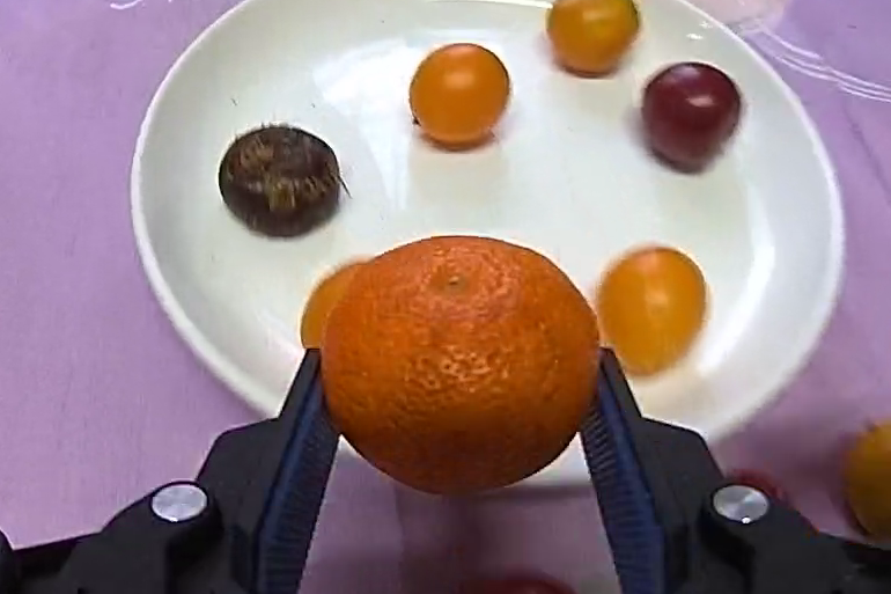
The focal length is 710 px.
The width of the orange at [457, 359] is 0.041 meters.
The vector from the white plate at [323, 50] to the orange at [457, 359] has a length of 0.233 meters.
